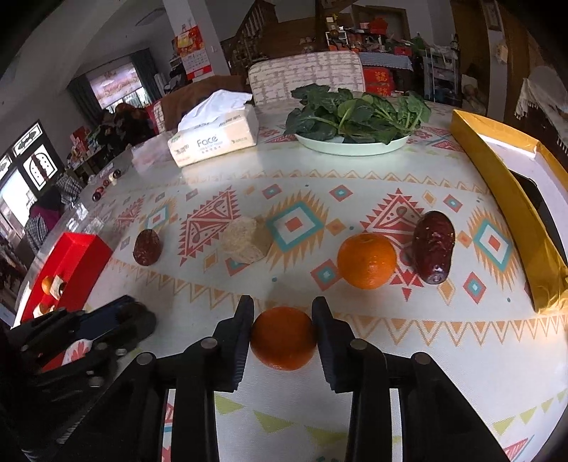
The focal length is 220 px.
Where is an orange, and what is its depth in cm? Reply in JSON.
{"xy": [367, 255], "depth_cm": 11.4}
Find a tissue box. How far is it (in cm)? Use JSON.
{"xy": [233, 130], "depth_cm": 28.4}
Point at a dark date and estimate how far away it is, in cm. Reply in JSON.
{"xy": [435, 235], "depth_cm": 11.3}
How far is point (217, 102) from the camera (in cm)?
29.2
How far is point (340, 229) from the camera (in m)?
0.170
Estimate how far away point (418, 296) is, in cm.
11.9
